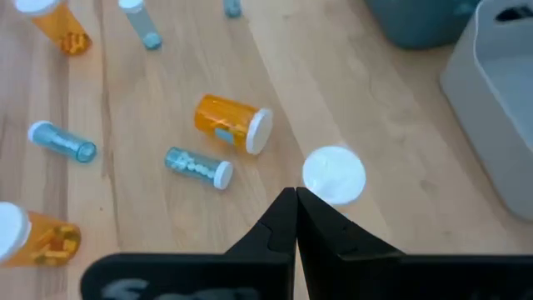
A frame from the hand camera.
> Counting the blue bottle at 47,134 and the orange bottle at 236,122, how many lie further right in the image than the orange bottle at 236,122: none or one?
none
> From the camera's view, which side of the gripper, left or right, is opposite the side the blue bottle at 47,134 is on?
right
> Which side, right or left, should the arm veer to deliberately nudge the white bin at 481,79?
right
